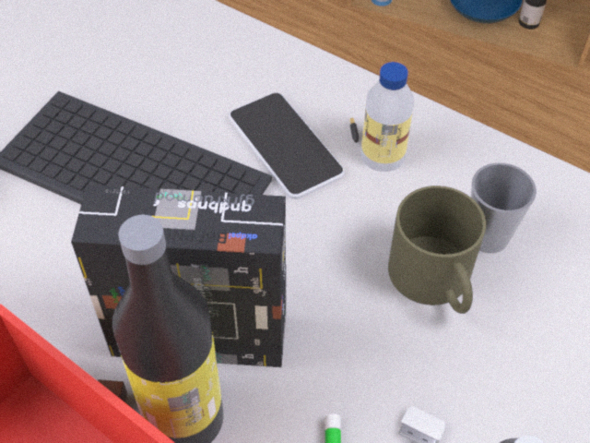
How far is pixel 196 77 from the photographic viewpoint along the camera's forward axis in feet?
3.611

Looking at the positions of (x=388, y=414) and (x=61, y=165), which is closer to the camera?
(x=388, y=414)

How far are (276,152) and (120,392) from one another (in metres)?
0.348

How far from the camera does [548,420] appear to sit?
0.823 metres

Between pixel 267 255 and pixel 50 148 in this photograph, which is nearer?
pixel 267 255

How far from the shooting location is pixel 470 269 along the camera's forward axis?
0.873 metres

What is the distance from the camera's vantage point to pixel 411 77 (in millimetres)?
2133

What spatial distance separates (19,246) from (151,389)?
329mm

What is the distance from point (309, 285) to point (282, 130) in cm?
21.8

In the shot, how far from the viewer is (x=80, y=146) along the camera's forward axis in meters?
1.006

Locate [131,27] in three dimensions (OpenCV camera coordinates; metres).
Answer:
(-0.221, -0.262, 1.157)

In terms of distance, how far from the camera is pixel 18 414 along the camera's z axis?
0.820 metres

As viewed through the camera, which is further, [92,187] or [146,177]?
[146,177]

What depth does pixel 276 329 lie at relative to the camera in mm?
792

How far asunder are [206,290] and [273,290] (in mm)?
59

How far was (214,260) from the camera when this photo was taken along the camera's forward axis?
2.323 ft

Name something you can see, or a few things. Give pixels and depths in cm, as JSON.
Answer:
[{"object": "mug", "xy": [436, 233], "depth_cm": 93.9}, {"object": "keyboard", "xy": [115, 155], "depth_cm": 99.8}]

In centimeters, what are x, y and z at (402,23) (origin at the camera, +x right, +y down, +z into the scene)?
(28.3, -52.1, 225.3)
